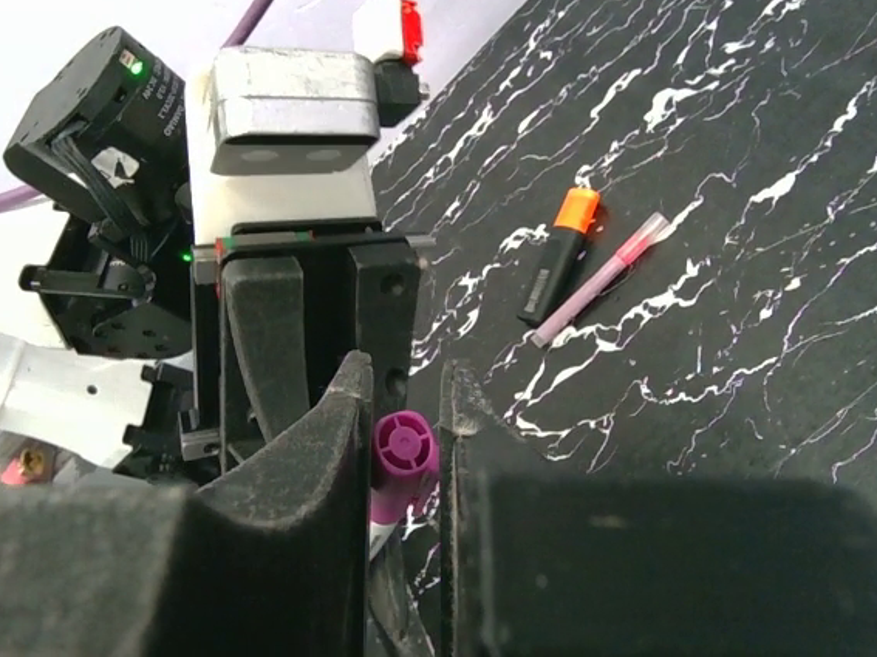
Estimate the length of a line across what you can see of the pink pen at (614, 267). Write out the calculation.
Real size ~ 11.9 cm
Edges: (536, 344), (664, 218)
Size in pixels = sqrt((664 - 536)**2 + (344 - 218)**2) = 180 px
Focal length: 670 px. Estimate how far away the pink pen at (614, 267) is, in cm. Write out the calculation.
Distance from the camera = focal length * real size / size in pixels = 670 * 11.9 / 180 = 44.3 cm
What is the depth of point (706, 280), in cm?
41.0
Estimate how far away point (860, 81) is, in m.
0.407
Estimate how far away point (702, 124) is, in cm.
46.8
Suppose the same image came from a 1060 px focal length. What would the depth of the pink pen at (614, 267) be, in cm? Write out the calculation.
Distance from the camera = focal length * real size / size in pixels = 1060 * 11.9 / 180 = 70.1 cm
